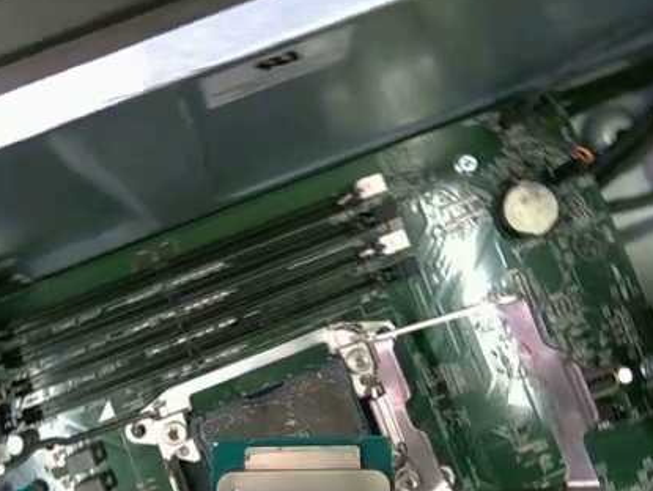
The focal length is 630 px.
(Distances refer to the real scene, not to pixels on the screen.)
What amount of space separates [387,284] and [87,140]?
0.447 ft

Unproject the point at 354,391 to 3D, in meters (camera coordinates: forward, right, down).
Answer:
(0.221, 0.010, 0.052)

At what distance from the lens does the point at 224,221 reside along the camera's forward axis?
226 millimetres

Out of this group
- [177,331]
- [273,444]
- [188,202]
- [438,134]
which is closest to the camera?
[273,444]

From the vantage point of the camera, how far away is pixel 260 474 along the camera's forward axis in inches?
5.88

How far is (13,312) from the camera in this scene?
214 mm

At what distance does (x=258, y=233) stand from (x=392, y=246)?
0.05 metres

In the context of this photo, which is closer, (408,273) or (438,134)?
(408,273)

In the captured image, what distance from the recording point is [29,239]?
0.18 meters

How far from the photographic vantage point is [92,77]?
0.253ft

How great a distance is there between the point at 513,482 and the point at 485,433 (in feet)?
0.07

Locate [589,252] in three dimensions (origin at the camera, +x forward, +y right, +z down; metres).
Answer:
(0.242, 0.097, 0.003)

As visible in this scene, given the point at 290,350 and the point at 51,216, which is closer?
the point at 51,216

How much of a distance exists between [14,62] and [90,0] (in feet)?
0.04

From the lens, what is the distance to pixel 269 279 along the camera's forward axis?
225 mm

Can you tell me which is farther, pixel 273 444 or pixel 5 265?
pixel 5 265

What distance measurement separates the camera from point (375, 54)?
0.452 ft

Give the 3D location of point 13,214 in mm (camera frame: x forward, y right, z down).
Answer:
(147, -77, -8)

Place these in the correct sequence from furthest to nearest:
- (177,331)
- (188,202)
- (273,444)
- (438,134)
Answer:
(438,134) > (177,331) > (188,202) > (273,444)

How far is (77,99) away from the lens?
7.7cm

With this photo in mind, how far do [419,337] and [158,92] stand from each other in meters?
0.17

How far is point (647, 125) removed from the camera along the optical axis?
10.14 inches
